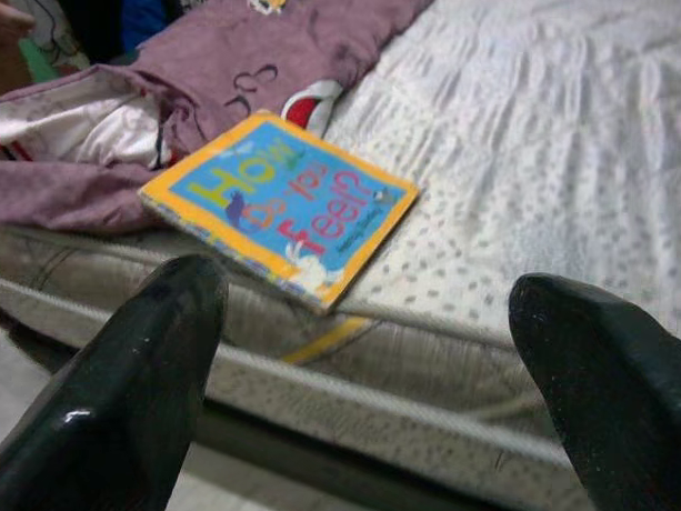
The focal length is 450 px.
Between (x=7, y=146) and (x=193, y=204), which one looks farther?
(x=7, y=146)

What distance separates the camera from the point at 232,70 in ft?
1.881

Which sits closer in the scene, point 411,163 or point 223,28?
point 411,163

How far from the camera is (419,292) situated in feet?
1.109

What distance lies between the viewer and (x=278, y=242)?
354 mm

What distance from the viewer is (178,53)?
63.8 cm

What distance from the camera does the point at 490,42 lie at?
0.620 m

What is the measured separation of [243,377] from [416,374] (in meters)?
0.161

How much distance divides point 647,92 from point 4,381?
110.0 centimetres

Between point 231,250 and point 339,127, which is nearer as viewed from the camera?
point 231,250

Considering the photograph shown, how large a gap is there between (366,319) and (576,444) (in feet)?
0.836

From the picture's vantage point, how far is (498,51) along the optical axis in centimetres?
60.2

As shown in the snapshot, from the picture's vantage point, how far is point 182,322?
74mm

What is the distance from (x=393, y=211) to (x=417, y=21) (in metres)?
0.454

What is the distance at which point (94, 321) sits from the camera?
1.456 feet

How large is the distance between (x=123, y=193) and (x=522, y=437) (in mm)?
371

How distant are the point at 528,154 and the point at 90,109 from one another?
1.433ft

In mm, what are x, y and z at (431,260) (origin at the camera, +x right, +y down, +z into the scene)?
(72, 4, 358)

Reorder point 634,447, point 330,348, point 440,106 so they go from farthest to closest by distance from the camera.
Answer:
point 440,106 > point 330,348 > point 634,447

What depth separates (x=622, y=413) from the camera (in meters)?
0.064

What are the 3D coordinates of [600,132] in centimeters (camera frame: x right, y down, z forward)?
(25.9, -12.3, 45.0)

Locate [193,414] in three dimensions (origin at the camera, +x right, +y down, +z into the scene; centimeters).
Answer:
(-2.7, 3.0, 8.3)

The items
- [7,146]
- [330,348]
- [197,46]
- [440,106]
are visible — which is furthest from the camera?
[197,46]
